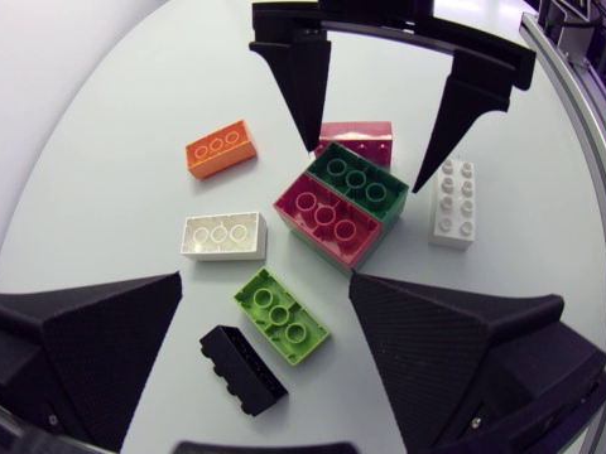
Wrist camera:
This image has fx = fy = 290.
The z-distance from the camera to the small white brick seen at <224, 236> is 20.9 centimeters.
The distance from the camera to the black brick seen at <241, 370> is 15.8 centimeters.
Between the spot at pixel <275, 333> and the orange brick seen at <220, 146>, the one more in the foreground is the spot at pixel <275, 333>.
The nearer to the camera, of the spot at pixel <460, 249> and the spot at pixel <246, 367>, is the spot at pixel <246, 367>.
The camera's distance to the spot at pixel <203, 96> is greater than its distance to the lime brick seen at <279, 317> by 12.6 centimeters.
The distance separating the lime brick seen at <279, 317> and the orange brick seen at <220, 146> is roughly 15.5 centimeters.
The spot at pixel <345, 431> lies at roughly 15.7 centimeters from the camera.
